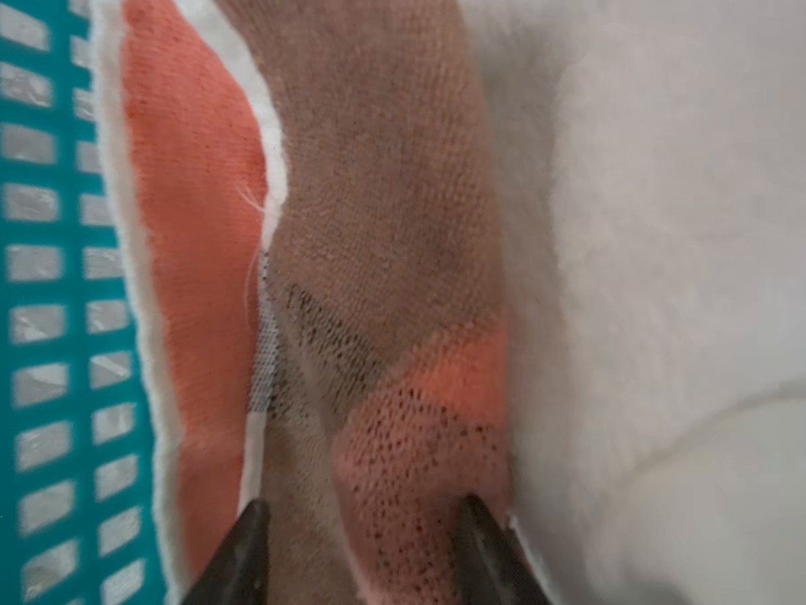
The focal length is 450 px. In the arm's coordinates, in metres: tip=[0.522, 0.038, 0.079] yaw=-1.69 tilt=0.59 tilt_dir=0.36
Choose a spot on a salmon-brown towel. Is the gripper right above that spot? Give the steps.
Salmon-brown towel: at (293, 122)
Spot straight below the gripper: (360, 524)
Offset right in the image: about -0.014 m
Offset up in the image: about 0.080 m
Image right, in the arm's axes = (cos(yaw), sin(yaw)) = (cos(-1.69), sin(-1.69)) = (-0.119, -0.993)
Image up, in the arm's axes = (-sin(yaw), cos(yaw)) = (0.993, -0.119)
Move = offset right * image right + offset up * image up = -0.014 * (-0.119, -0.993) + 0.080 * (0.993, -0.119) = (0.081, 0.004) m
Goal = tip + move = (0.522, 0.038) + (0.081, 0.004) = (0.603, 0.042) m
Length of the move = sqrt(0.081^2 + 0.004^2) = 0.081 m
Lined up (within 0.02 m)? 0.081 >= 0.02, so no
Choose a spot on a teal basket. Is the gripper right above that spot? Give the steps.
Teal basket: at (3, 433)
Spot straight below the gripper: (360, 524)
Offset right in the image: about -0.051 m
Offset up in the image: about 0.024 m
Image right, in the arm's axes = (cos(yaw), sin(yaw)) = (cos(-1.69), sin(-1.69)) = (-0.119, -0.993)
Image up, in the arm's axes = (-sin(yaw), cos(yaw)) = (0.993, -0.119)
Move = offset right * image right + offset up * image up = -0.051 * (-0.119, -0.993) + 0.024 * (0.993, -0.119) = (0.030, 0.048) m
Goal = tip + move = (0.522, 0.038) + (0.030, 0.048) = (0.552, 0.086) m
Length of the move = sqrt(0.030^2 + 0.048^2) = 0.057 m
Lined up (within 0.02 m)? 0.057 >= 0.02, so no
